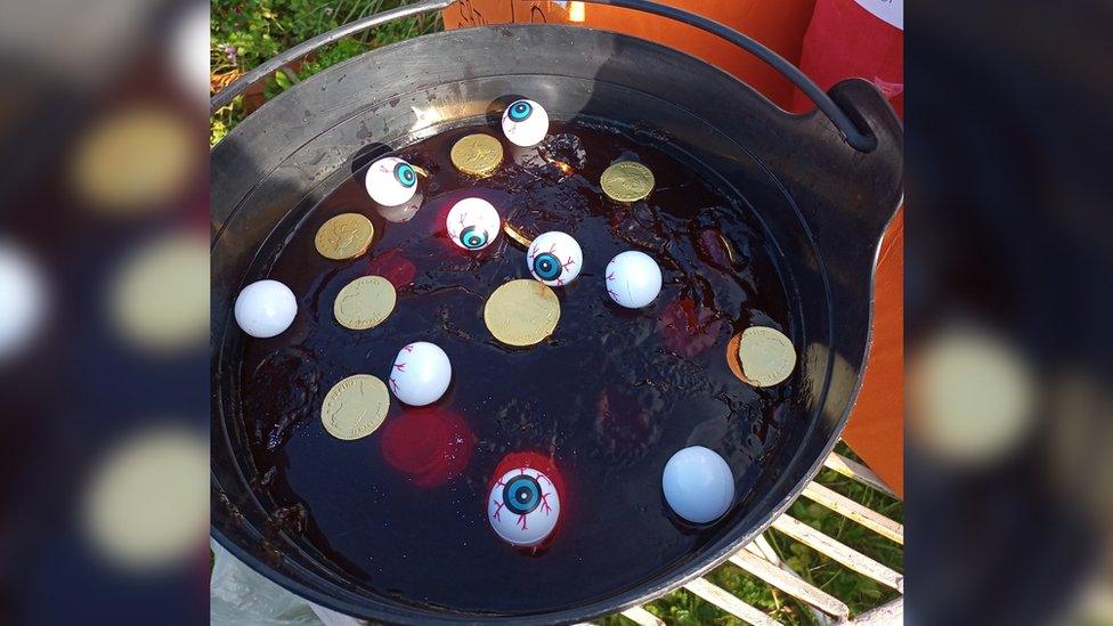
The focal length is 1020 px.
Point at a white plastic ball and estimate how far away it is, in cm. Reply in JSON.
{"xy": [523, 506], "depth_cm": 48.4}
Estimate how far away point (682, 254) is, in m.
0.57
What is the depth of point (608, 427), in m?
0.52
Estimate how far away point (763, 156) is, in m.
0.58
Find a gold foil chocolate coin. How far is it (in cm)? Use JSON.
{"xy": [521, 313], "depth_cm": 55.0}
